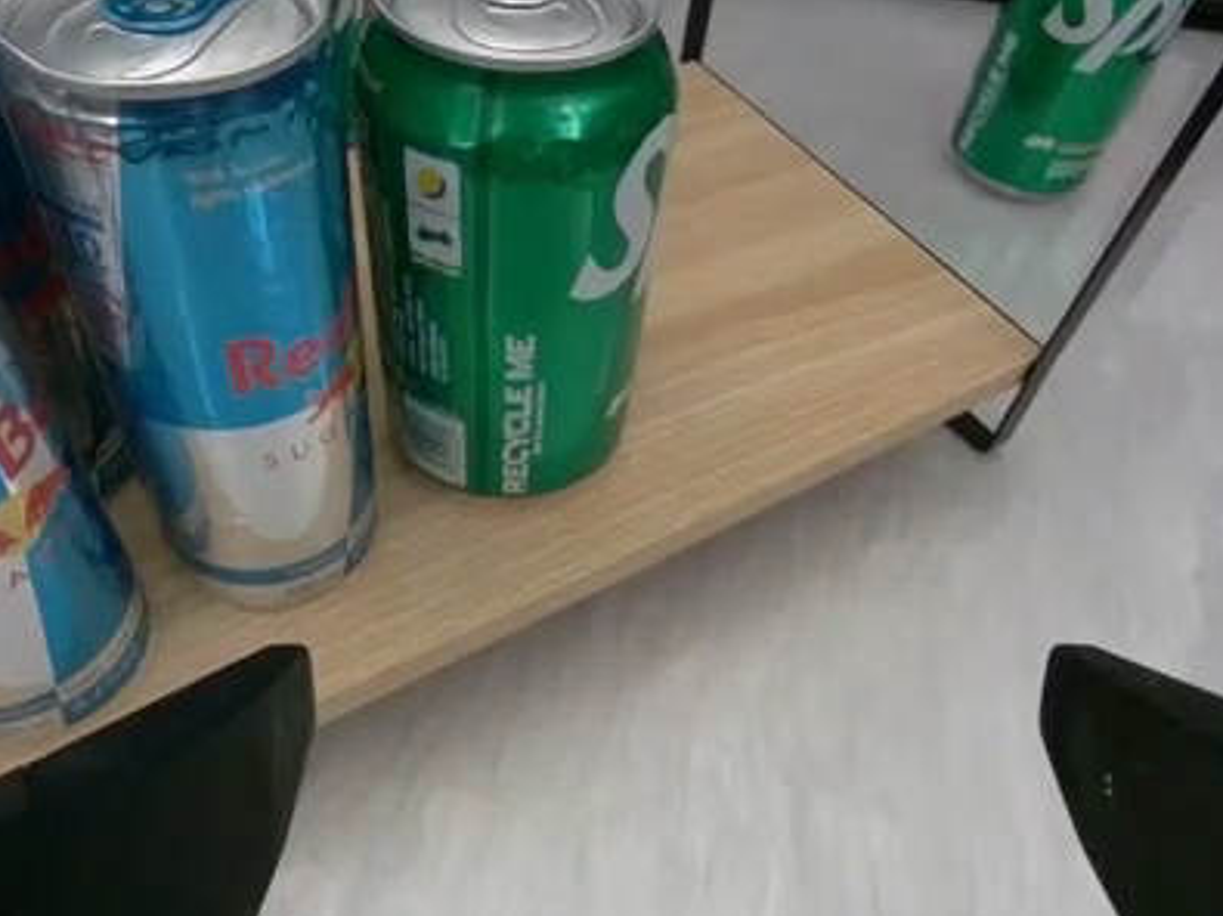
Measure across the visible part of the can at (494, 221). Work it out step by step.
Physical span ≈ 5.8 cm
Edge pixels: (373, 221), (657, 221)
Apparent span = 657 - 373 = 284 px
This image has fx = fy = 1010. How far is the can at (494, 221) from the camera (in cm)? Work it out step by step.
Depth = focal length * physical span / apparent span = 1010 * 5.8 / 284 = 20.6 cm
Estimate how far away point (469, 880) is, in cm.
25.0
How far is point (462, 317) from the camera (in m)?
0.210
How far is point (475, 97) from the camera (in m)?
0.179
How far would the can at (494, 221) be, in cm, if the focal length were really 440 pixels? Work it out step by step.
Depth = focal length * physical span / apparent span = 440 * 5.8 / 284 = 9.0 cm
